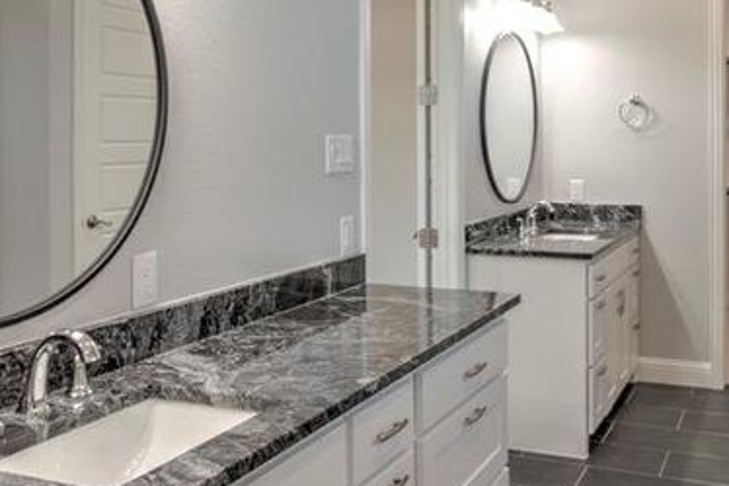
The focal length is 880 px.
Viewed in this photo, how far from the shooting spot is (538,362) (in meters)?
3.82

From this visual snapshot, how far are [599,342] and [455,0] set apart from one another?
161 centimetres

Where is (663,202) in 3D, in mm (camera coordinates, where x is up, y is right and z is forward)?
(229, 1639, 4740)

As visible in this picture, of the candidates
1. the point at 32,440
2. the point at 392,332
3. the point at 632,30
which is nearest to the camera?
the point at 32,440

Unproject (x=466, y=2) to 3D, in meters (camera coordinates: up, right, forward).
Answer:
(1.05, 0.45, 3.76)

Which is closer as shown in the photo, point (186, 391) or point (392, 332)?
point (186, 391)

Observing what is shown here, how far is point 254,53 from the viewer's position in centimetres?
236

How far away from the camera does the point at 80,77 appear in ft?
5.95

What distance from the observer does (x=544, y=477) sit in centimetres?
357

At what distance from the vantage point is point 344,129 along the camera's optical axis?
2.80 metres

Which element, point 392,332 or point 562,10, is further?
point 562,10

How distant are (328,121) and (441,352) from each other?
3.02ft

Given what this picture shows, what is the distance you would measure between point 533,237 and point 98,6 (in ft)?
9.76

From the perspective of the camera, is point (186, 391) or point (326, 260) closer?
point (186, 391)

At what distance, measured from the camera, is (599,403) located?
393 centimetres

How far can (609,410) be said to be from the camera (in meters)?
4.17

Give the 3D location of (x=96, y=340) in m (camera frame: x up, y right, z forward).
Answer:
(-0.19, -0.55, 1.87)

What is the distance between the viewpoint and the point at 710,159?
15.1 feet

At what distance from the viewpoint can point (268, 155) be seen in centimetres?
243

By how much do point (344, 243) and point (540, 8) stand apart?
7.46ft

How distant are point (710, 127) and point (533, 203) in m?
1.02

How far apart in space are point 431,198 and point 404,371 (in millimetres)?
1890

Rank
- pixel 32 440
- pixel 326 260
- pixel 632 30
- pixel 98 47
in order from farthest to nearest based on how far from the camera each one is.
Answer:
pixel 632 30 → pixel 326 260 → pixel 98 47 → pixel 32 440
